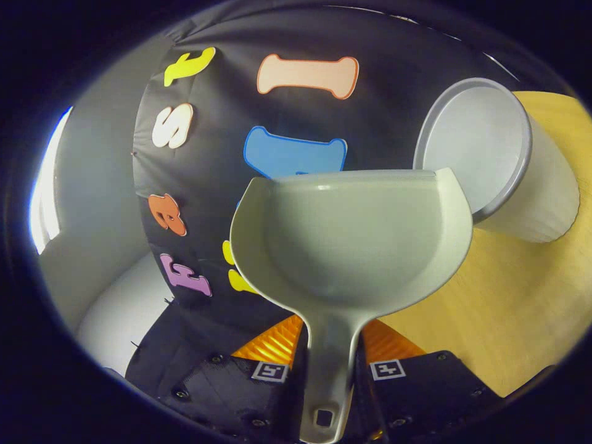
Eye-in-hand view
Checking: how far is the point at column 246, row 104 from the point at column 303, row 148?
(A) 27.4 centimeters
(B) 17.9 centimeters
(A)
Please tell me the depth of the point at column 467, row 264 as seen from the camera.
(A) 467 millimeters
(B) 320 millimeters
(B)
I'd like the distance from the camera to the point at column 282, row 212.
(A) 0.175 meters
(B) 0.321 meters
(A)
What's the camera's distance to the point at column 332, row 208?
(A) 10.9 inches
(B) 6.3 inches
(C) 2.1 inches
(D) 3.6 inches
(B)
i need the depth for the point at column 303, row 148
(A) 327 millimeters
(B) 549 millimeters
(B)
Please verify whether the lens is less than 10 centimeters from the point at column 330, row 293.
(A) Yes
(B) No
(B)
